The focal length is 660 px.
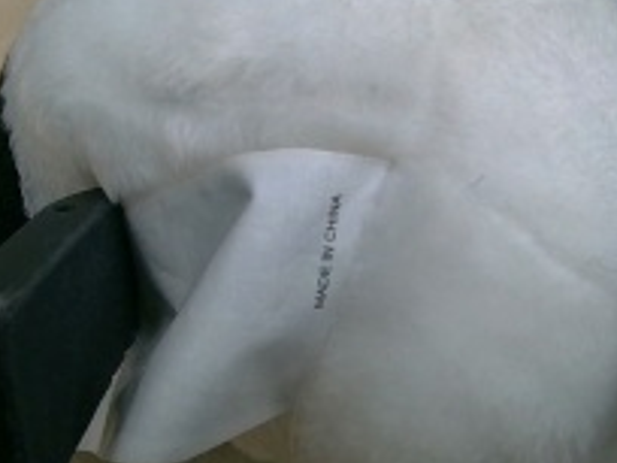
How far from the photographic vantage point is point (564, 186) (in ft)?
0.266

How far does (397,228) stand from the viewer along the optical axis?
0.267ft

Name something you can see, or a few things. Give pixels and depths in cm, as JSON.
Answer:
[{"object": "sewn-in label", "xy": [276, 270], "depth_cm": 8.1}]

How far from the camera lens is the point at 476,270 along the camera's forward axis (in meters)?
0.081

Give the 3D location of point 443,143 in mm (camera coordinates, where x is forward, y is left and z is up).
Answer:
(79, -17, 11)

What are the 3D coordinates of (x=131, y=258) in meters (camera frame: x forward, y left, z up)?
(0.094, 0.025, -0.004)

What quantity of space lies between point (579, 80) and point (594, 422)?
4.4 cm

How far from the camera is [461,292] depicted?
0.081 metres

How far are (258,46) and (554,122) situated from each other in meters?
0.039

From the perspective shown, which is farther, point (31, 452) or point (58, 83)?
point (58, 83)

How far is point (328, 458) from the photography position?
90 millimetres

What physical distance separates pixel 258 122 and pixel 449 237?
0.027 meters

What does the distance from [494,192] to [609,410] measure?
3.3 centimetres

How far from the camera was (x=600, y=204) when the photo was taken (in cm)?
8.2

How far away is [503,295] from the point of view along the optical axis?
8.1 centimetres

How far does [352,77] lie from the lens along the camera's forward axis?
0.080m
